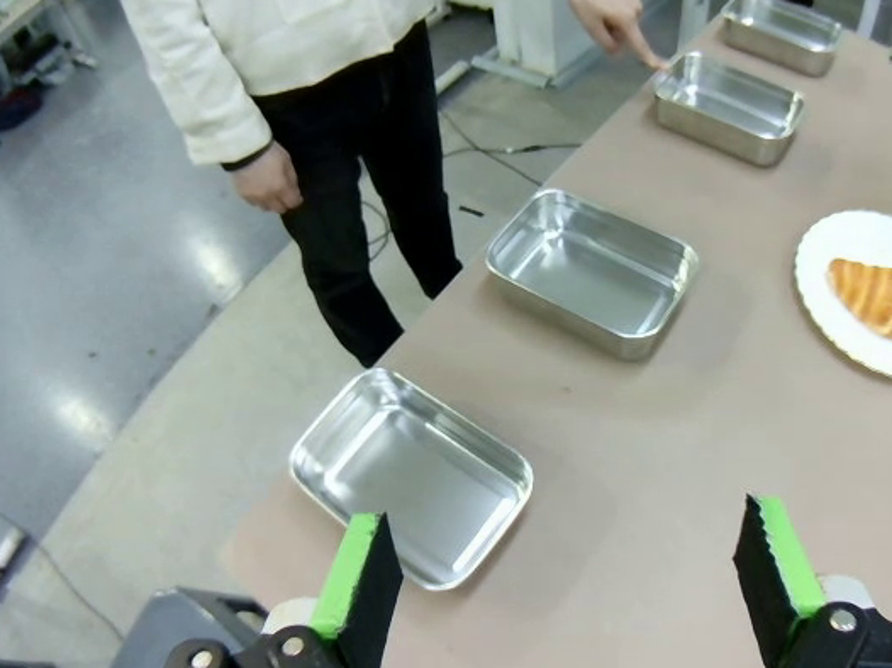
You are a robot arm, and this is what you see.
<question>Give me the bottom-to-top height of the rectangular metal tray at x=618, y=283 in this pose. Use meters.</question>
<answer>I'd say 0.051 m.</answer>
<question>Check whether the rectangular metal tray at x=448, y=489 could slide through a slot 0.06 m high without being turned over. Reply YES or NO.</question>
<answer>YES</answer>
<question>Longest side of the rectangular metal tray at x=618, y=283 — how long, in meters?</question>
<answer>0.185 m, roughly.</answer>
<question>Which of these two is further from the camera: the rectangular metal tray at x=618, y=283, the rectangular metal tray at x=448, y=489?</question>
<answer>The rectangular metal tray at x=618, y=283 is more distant.</answer>
